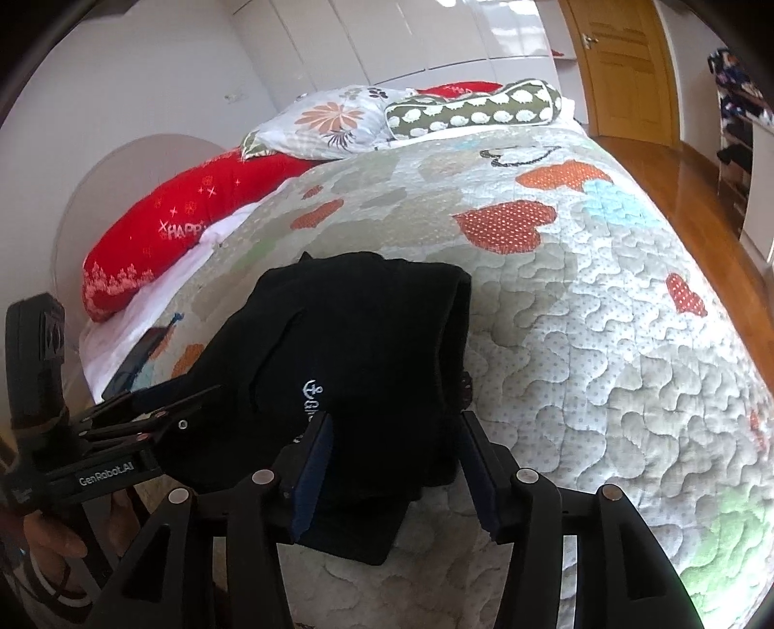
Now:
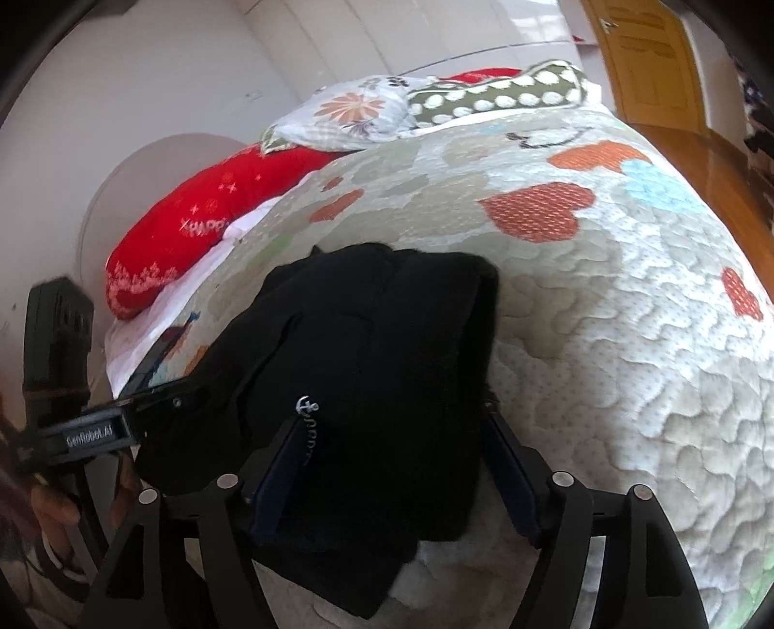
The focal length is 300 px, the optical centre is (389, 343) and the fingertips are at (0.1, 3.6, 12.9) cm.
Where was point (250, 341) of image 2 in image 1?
[257, 336]
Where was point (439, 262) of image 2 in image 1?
[425, 270]
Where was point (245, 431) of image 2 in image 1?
[257, 414]
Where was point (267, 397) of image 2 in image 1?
[275, 383]
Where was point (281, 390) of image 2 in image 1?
[293, 375]
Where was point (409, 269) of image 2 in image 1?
[401, 275]
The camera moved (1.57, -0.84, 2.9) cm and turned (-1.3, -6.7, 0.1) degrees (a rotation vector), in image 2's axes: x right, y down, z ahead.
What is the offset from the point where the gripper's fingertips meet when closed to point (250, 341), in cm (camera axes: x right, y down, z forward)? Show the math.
Same point in image 1: (257, 336)
Lens distortion: small
Corrected for the turn = (257, 336) rotated by (1.3, 6.7, -0.1) degrees = (297, 330)
Parallax in x = 297 - 250 = 47 px
Pixels from centre = 297 - 389 = -92 px
Depth = (focal length * move right - pixels from centre * move ahead) / parallax = (300 * 1.57 - (-92) * 2.9) / 47 = (471 - (-266.8)) / 47 = 737.8 / 47 = 15.7 cm
Right of the camera ~ -7.8 cm
Down from the camera ~ -0.1 cm
Offset = (right, down, depth) - fingertips = (-7.8, -0.1, 15.7) - (0.1, 3.6, 12.9) = (-7.9, -3.7, 2.8) cm
If I closed now, would that point be between the fingertips? no
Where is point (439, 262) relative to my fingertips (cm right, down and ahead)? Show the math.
Same point in image 1: (425, 270)
Lens distortion: small
Corrected for the turn = (425, 270) rotated by (1.3, 6.7, -0.1) degrees = (461, 261)
Parallax in x = 461 - 439 = 22 px
Pixels from centre = 461 - 389 = 72 px
Depth = (focal length * move right - pixels from centre * move ahead) / parallax = (300 * 1.57 - 72 * 2.9) / 22 = (471 - 208.8) / 22 = 262.2 / 22 = 11.9 cm
Right of the camera = (x - centre x) * depth / focal length = (439 - 389) * 11.9 / 300 = 2.0 cm
Down from the camera = (y - centre y) * depth / focal length = (262 - 343) * 11.9 / 300 = -3.2 cm
Offset = (right, down, depth) - fingertips = (2.0, -3.2, 11.9) - (0.1, 3.6, 12.9) = (1.9, -6.8, -1.0) cm
If I closed now, would that point be between the fingertips? no
